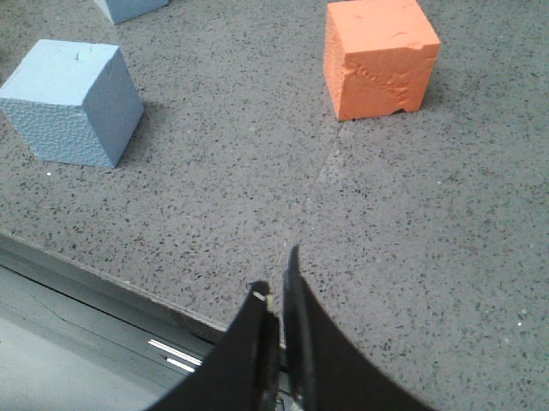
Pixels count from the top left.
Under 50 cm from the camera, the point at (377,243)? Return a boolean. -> True
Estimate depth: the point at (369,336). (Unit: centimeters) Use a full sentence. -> Along the camera's viewing axis, the point at (369,336) is 22.5 cm out.
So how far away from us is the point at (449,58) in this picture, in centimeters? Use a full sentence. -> In camera coordinates, the point at (449,58) has a depth of 35.5 cm.
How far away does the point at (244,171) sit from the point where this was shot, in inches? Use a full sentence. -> The z-distance from the camera to the point at (244,171) is 11.6 in.
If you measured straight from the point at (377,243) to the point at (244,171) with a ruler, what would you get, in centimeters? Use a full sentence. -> The 3D distance between the point at (377,243) and the point at (244,171) comes to 10.2 cm.
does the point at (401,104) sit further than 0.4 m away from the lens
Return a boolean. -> False
